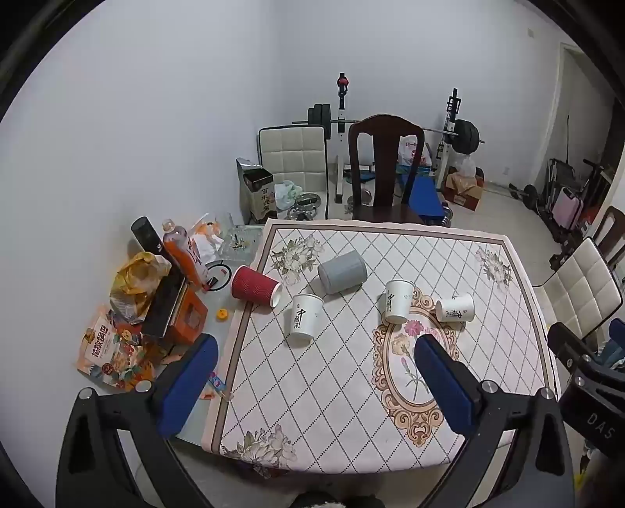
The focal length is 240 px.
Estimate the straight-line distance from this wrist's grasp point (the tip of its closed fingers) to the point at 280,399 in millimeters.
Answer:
376

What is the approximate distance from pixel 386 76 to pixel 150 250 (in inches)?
90.24

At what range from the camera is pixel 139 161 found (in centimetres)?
42.6

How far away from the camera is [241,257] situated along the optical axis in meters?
0.661

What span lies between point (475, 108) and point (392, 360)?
9.137ft

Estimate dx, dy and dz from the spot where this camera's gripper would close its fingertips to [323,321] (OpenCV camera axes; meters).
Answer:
(0.024, 0.091, 0.405)

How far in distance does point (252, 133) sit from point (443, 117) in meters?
1.959

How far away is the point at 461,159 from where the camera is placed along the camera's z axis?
1.720 m

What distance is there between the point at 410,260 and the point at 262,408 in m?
0.528

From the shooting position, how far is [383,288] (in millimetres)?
580

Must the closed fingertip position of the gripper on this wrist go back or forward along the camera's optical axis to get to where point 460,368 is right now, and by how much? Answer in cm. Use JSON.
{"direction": "back", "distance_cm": 5.3}

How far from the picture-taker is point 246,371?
0.459m

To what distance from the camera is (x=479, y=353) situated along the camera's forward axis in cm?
44.8

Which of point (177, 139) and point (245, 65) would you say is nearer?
point (177, 139)

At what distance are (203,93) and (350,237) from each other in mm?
695

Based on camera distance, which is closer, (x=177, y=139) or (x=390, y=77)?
(x=177, y=139)

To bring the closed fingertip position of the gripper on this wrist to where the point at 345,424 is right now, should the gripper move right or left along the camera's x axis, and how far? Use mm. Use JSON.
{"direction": "right", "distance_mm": 63}

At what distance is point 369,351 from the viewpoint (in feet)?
1.586

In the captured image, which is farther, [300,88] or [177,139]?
[300,88]

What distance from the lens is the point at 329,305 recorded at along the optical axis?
0.559m

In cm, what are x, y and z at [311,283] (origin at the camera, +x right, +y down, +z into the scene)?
(-0.3, 4.5, 59.9)

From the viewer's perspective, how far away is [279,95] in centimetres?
137.1

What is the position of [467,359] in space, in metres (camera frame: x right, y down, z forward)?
(0.356, 0.216, 0.443)

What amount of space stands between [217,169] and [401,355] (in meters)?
0.864

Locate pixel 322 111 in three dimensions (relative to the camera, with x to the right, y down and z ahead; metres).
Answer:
(0.072, -1.173, 1.561)

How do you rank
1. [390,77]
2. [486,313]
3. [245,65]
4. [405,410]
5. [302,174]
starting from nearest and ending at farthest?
1. [405,410]
2. [486,313]
3. [245,65]
4. [302,174]
5. [390,77]

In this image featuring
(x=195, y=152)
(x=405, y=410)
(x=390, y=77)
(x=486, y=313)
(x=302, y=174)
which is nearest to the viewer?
(x=405, y=410)
